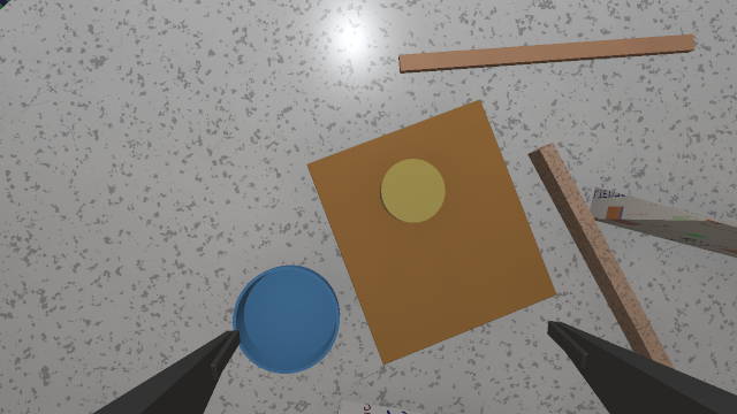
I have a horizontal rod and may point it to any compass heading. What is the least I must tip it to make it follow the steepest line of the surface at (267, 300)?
0°
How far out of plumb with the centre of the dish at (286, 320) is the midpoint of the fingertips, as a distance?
59 mm
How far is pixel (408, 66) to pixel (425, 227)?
103 mm
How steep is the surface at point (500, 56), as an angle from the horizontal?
1°
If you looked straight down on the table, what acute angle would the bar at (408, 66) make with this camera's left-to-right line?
5°
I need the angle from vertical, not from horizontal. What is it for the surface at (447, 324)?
90°
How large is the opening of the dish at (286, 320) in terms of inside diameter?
58 mm
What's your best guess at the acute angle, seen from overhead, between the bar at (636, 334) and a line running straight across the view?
62°
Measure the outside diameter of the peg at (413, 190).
35 mm
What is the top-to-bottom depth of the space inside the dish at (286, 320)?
10 mm
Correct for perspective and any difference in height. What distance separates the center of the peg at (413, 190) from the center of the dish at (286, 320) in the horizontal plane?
103 mm
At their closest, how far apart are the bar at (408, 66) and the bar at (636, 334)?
55 mm
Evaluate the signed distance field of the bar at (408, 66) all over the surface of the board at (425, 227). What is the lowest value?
27 mm
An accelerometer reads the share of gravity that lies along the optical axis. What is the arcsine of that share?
88°
